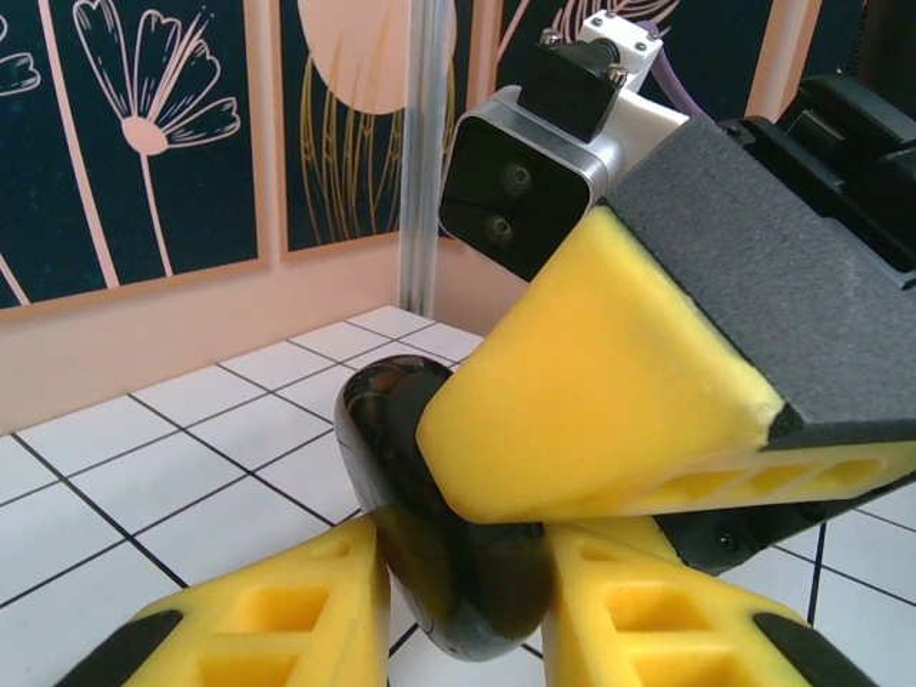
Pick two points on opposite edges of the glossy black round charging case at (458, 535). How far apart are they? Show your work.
True span ≈ 4.4 cm
Endpoints: (363, 369), (519, 641)
Span in pixels = √((519 − 363)² + (641 − 369)²) = 314 px
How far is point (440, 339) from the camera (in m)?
0.765
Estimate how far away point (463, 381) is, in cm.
7.1
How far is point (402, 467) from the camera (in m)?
0.075
